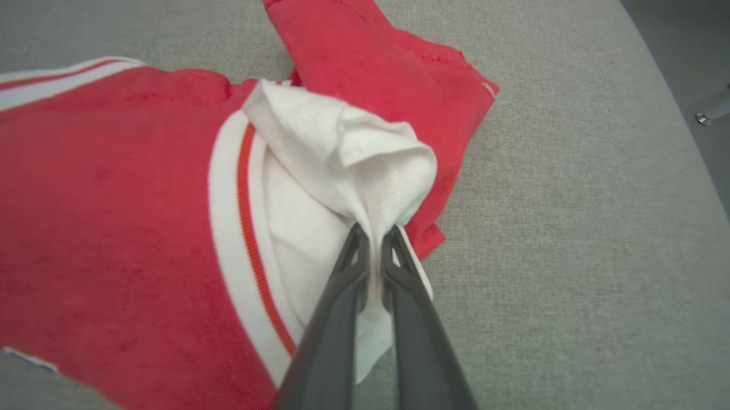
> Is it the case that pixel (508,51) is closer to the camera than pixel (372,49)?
nope
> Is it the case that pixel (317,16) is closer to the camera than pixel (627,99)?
yep
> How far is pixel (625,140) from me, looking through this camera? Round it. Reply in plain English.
The z-distance from the camera to pixel (625,140) is 18 centimetres.
